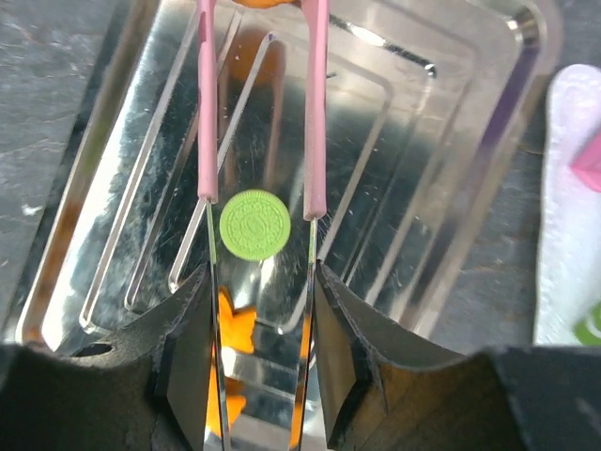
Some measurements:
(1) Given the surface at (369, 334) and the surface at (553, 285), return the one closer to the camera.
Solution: The surface at (369, 334).
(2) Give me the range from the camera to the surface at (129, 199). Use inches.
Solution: 9.7 in.
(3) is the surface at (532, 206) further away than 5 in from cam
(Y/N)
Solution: Y.
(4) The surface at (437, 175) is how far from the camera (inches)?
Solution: 10.8 in.
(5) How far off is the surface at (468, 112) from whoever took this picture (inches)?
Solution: 10.7 in.
